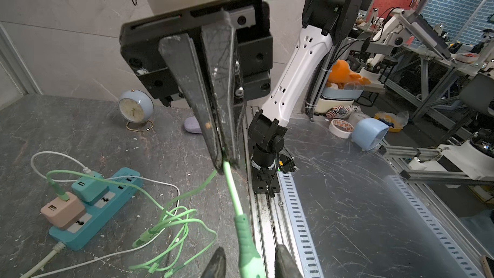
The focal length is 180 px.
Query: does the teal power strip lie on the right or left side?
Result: Left.
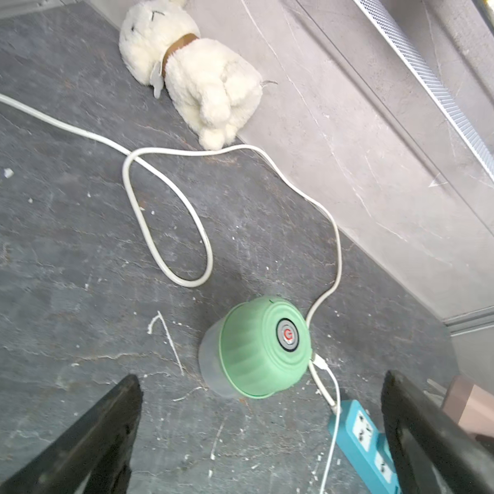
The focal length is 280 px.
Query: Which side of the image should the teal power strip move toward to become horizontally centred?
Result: Left.
